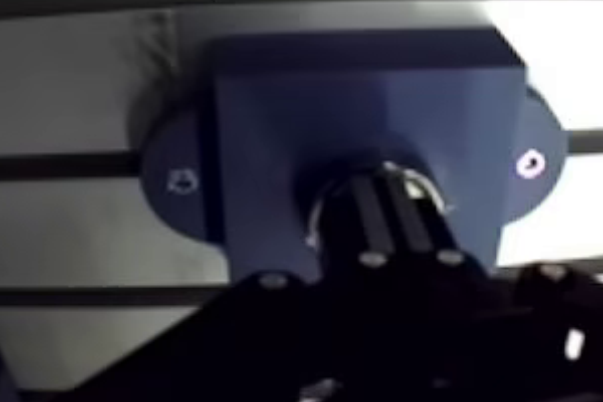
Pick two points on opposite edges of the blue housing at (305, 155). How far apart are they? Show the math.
True span ≈ 11.8 cm
Edge pixels: (141, 162), (566, 144)
Apparent span = √((566 − 141)² + (162 − 144)²) = 425 px
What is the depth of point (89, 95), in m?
0.205
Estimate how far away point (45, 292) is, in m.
0.246
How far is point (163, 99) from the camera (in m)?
0.206
